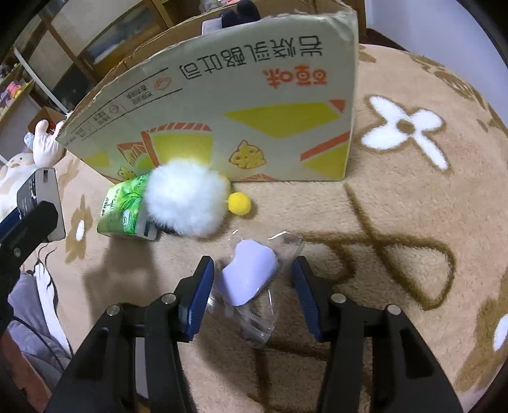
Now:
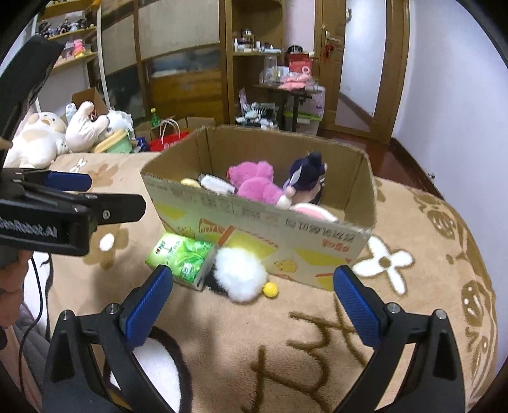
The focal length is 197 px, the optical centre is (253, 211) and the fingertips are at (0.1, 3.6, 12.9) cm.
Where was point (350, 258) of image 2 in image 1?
[340, 98]
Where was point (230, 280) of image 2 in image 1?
[167, 210]
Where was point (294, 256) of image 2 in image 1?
[244, 134]
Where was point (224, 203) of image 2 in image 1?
[111, 106]
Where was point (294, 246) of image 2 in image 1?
[228, 111]
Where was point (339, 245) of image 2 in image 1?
[301, 72]
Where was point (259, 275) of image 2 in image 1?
[209, 187]
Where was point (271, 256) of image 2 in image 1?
[216, 150]
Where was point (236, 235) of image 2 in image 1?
[158, 142]
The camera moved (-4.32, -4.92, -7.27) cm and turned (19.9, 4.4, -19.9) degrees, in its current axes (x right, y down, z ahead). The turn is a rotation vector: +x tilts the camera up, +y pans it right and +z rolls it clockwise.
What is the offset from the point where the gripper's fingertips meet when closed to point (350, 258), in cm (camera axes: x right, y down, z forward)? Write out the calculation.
Same point in image 1: (340, 98)
Lens distortion: too large to triangulate
Depth by eye ≈ 15.3 cm
Right of the camera ≈ 8.5 cm
Down from the camera ≈ 4.1 cm
From the fingertips = (right, down, depth) − fingertips = (8.5, 4.1, 15.3) − (0.1, 3.6, 12.9) = (8.4, 0.5, 2.4) cm
Between the fingers? no
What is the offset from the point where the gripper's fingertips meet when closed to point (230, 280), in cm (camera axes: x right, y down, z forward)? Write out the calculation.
Same point in image 1: (167, 210)
Lens distortion: small
Without the rotation = (167, 210) rotated by (-19.9, -4.4, 19.9) degrees = (139, 246)
Shift in x = 139 − 230 = -91 px
Pixels from centre = 139 − 253 = -114 px
Depth = (focal length × move right − pixels from centre × move ahead) ÷ shift = (197 × (-4.32) − (-114) × (-7.27)) ÷ (-91) = (-851.04 − 828.78) ÷ (-91) = -1679.82 ÷ (-91) = 18.5 cm
Right of the camera ≈ -2.3 cm
Down from the camera ≈ 6.9 cm
From the fingertips = (right, down, depth) − fingertips = (-2.3, 6.9, 18.5) − (0.1, 3.6, 12.9) = (-2.4, 3.3, 5.6) cm
Between the fingers? no
